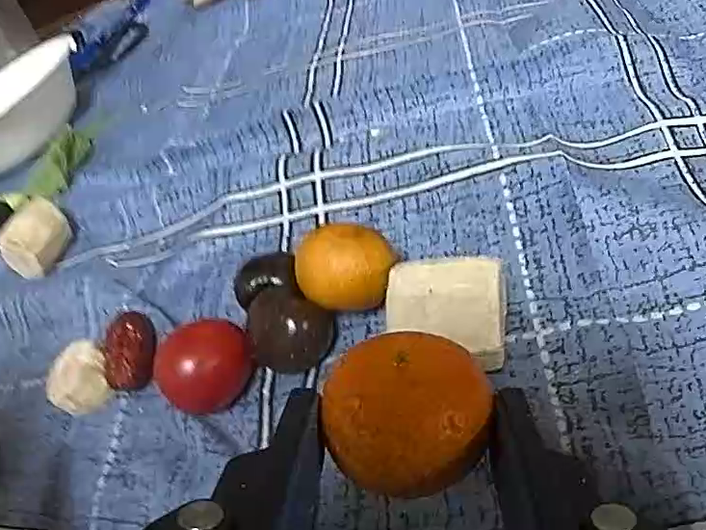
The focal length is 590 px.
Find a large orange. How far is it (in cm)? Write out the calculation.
Position in the image: (406, 411)
Edges: (320, 406), (490, 422)
Size in pixels = √((490 − 320)² + (422 − 406)²) = 171 px
Physical size ≈ 3.2 cm
Distance from the camera = focal length × physical size ÷ size in pixels = 590 × 3.2 ÷ 171 = 11.0 cm
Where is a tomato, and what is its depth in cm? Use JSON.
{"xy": [203, 368], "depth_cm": 17.0}
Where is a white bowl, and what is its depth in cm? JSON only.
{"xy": [26, 102], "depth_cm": 34.7}
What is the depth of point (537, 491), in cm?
8.3
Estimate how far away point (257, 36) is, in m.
0.39
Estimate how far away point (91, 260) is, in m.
0.25
